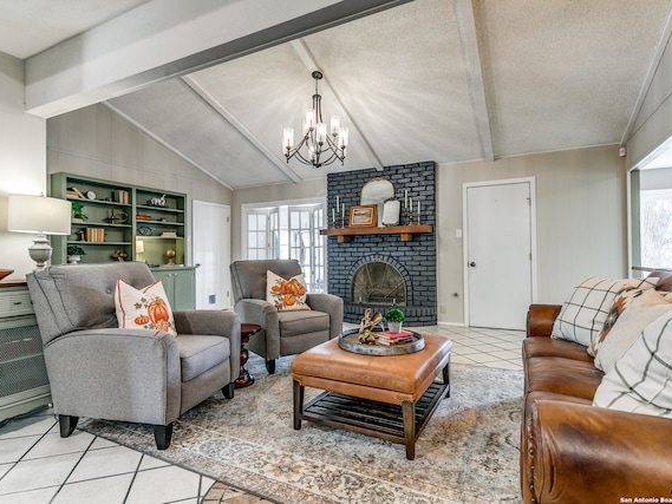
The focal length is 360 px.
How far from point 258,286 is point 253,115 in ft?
7.38

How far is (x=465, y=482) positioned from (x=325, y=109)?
370 centimetres

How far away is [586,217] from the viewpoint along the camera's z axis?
4062 mm

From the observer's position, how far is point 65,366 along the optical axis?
1.92m

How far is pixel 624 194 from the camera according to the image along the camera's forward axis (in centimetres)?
388

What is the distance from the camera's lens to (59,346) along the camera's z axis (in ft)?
6.34

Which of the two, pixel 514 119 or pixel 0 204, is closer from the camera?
pixel 0 204

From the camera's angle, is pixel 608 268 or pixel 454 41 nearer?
pixel 454 41

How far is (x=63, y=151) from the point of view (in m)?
4.20

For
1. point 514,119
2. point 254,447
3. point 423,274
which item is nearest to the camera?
point 254,447

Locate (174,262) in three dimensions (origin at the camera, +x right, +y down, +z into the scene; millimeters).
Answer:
(-2425, 159, 5481)

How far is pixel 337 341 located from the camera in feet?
7.21

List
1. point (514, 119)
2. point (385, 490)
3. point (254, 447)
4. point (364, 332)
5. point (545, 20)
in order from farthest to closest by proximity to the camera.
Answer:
point (514, 119) > point (545, 20) > point (364, 332) > point (254, 447) > point (385, 490)

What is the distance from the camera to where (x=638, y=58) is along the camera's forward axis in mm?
2847

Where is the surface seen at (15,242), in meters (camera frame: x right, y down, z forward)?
(-2.56, -0.08, 2.95)

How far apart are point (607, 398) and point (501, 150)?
3894 mm

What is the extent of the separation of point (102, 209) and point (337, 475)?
181 inches

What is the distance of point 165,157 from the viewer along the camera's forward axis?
531cm

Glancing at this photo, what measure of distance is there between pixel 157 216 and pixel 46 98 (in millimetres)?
2554

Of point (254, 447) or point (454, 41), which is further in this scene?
point (454, 41)

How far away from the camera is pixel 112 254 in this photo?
476cm

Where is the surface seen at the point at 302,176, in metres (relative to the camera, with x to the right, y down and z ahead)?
(-0.51, -1.19, 5.68)

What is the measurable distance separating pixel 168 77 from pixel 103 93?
624 mm
